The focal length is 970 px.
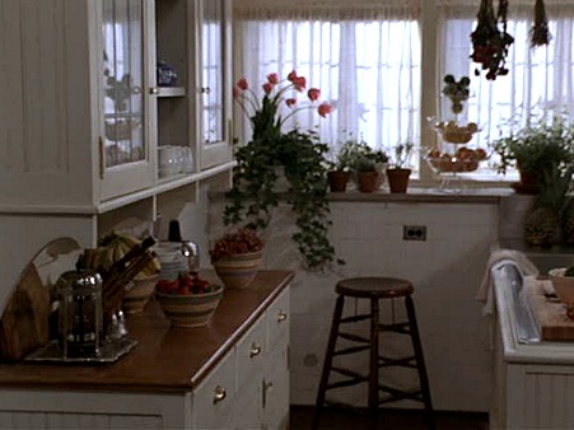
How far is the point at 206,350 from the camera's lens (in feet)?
8.58

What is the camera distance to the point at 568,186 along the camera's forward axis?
4413mm

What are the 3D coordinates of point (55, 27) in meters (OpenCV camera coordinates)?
(-0.54, -0.43, 2.27)

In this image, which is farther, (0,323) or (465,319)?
(465,319)

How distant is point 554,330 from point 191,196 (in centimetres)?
150

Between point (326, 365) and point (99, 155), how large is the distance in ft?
7.68

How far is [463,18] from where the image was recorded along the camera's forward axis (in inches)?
191

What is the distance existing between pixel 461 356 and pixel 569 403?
229 cm

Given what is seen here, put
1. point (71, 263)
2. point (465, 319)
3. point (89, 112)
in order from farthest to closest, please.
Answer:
point (465, 319), point (71, 263), point (89, 112)

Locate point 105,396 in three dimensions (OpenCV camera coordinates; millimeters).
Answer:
(-432, 431, 2328)

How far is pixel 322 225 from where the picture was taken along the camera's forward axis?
4.69 metres

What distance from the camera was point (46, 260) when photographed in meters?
2.75

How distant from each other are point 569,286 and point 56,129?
144 centimetres

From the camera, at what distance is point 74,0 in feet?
7.37

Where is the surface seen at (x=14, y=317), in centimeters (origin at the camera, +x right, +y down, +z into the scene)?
(-68, 26, 246)

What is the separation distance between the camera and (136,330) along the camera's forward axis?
2.88 m

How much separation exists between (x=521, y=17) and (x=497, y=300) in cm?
210

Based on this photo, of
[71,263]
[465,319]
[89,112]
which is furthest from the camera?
[465,319]

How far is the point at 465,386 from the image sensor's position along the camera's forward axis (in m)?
4.73

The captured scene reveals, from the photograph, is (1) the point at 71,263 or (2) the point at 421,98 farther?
(2) the point at 421,98

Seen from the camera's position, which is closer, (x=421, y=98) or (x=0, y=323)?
(x=0, y=323)

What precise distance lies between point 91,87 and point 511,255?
225 cm

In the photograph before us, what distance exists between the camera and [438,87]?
16.1ft
